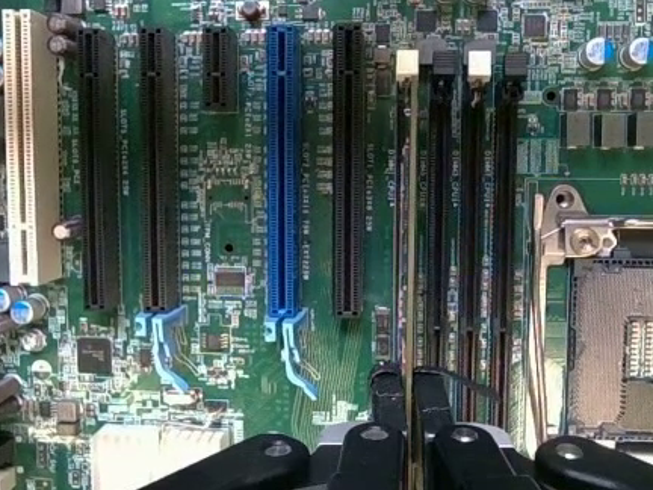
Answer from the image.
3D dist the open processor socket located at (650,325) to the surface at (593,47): 8.8 centimetres
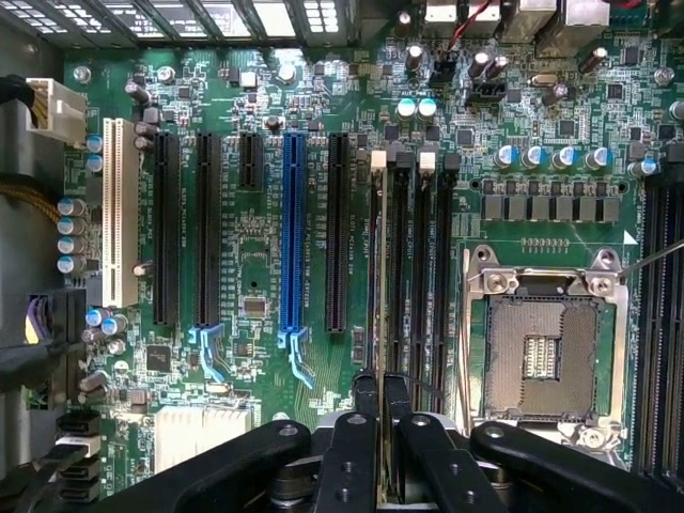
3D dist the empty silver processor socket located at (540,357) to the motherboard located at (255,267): 13.9 centimetres
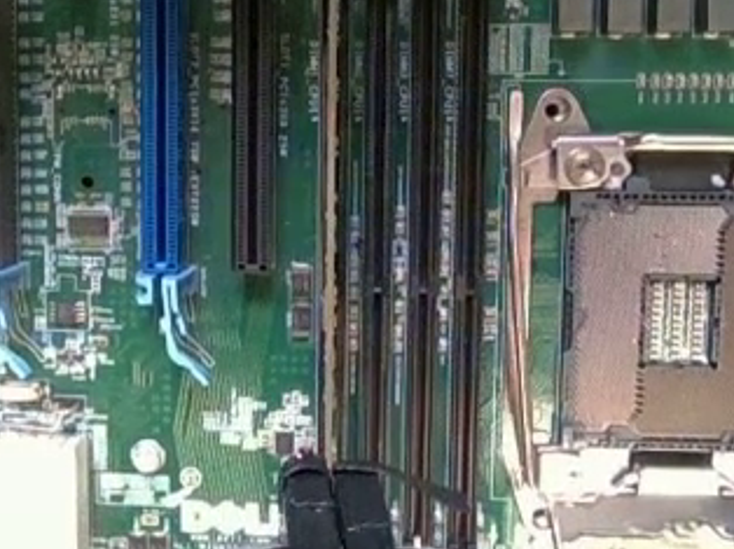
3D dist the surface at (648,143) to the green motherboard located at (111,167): 12.0 centimetres
